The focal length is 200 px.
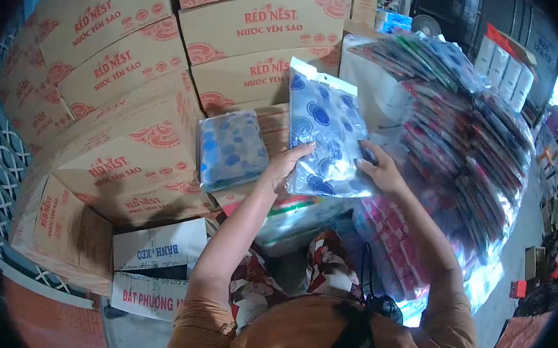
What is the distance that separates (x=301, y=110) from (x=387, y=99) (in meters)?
0.317

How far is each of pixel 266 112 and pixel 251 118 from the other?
0.281 feet

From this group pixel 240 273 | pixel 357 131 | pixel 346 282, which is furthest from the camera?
pixel 240 273

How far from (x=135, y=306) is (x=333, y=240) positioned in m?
0.777

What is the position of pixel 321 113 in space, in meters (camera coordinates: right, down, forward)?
(0.088, -0.124, 0.394)

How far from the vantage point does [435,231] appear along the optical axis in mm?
285

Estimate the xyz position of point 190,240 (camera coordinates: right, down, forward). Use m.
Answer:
(-0.323, 0.244, 0.658)

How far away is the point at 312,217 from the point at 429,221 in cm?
48.1

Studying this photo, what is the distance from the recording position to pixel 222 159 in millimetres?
572

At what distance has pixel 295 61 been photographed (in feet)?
1.357

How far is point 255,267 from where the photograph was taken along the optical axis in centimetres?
62.8

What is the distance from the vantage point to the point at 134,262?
0.593 m

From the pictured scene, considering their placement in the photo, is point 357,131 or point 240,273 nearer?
point 357,131

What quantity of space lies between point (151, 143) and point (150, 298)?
21.54 inches

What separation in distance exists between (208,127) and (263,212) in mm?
434

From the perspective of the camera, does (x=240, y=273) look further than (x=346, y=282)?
Yes

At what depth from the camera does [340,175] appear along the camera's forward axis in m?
0.382

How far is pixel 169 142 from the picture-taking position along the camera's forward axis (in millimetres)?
472

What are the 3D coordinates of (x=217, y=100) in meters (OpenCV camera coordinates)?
(-0.251, -0.298, 0.750)

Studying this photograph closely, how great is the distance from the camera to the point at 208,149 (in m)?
0.593

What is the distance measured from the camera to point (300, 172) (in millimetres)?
362

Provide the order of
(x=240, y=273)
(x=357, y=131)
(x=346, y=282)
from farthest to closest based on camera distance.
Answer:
(x=240, y=273)
(x=346, y=282)
(x=357, y=131)
